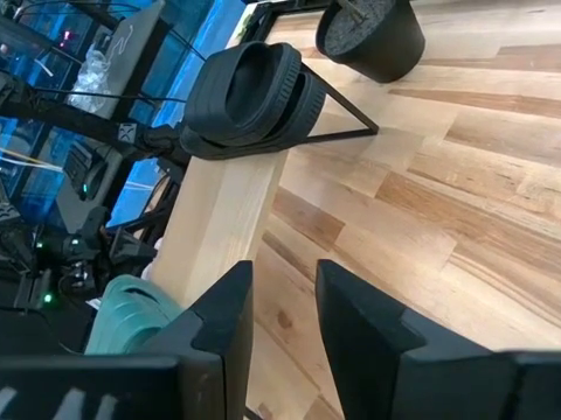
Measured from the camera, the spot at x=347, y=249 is 475 mm away.
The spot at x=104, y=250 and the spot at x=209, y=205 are 254 mm apart.
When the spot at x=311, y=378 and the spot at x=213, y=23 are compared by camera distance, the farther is the spot at x=213, y=23.
